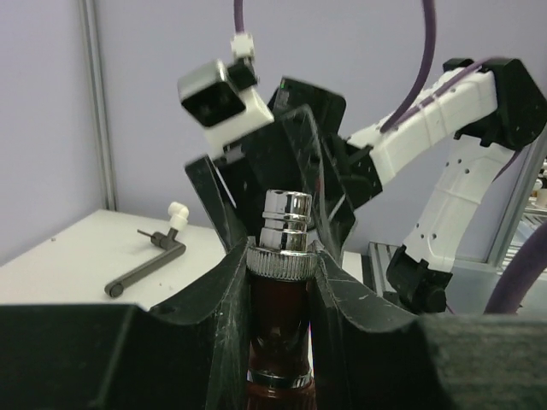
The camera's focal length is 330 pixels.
Tell which is farther away: point 513,14 or point 521,73.
=> point 513,14
I want to know how far point 85,38 is from the camera.
=> about 0.775 m
which is nearer, point 179,61 or point 32,282
=> point 32,282
Estimate the real-world distance between point 521,73 and point 253,142.
=> about 0.338 m
